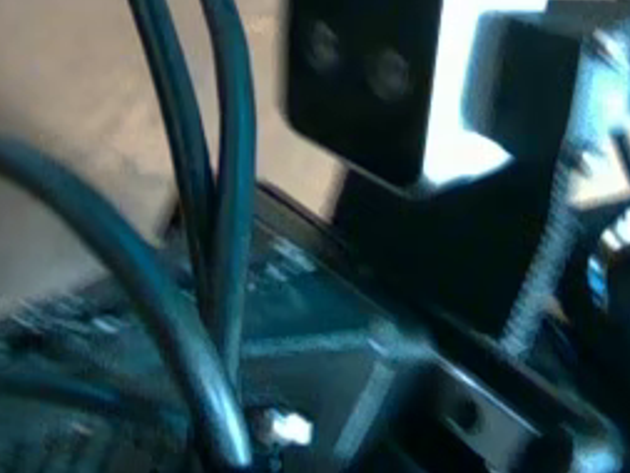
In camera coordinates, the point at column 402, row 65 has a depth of one hundred thirty millimetres.
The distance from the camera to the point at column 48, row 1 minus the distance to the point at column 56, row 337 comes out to three hundred twenty-eight millimetres.
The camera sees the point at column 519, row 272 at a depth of one hundred fifty millimetres.
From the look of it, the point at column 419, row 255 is one hundred sixty-four millimetres from the camera.
